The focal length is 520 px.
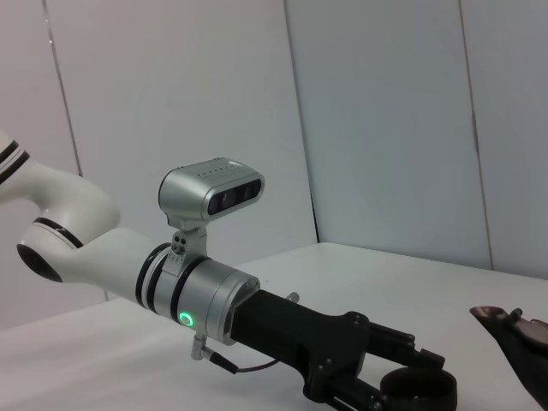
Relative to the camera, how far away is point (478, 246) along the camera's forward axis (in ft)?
2.297

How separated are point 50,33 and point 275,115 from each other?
39.4cm

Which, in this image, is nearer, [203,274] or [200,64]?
[203,274]

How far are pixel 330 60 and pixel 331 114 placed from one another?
0.091 metres

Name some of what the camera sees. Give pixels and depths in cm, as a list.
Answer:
- teacup (425, 390): 36.8 cm

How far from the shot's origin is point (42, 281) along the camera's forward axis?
788mm

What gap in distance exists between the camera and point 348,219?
940 mm

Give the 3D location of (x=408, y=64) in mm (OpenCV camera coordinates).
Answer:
(181, -201, 736)

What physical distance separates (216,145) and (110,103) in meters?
0.189

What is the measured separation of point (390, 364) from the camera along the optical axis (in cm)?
46.3

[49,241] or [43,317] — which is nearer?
[49,241]

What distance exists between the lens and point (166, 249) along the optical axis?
423 millimetres

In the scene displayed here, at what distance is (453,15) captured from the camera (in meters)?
0.653

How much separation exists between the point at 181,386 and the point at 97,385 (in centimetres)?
9.5

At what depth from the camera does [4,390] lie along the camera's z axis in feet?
1.771

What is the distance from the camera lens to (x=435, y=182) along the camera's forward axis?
0.741 m

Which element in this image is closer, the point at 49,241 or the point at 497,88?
the point at 49,241

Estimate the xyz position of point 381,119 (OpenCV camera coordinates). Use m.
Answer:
(0.158, -0.136, 0.808)
